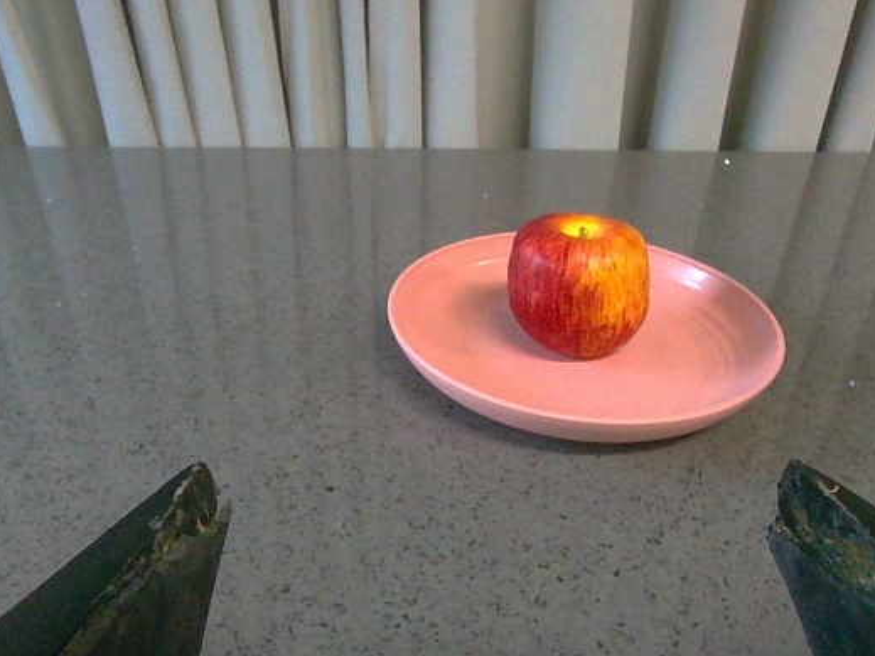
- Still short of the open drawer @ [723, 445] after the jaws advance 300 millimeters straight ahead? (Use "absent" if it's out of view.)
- absent
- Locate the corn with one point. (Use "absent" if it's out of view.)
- absent
- Give the pixel coordinates of an apple. (Use "absent" if it's out of view.)
- [580, 282]
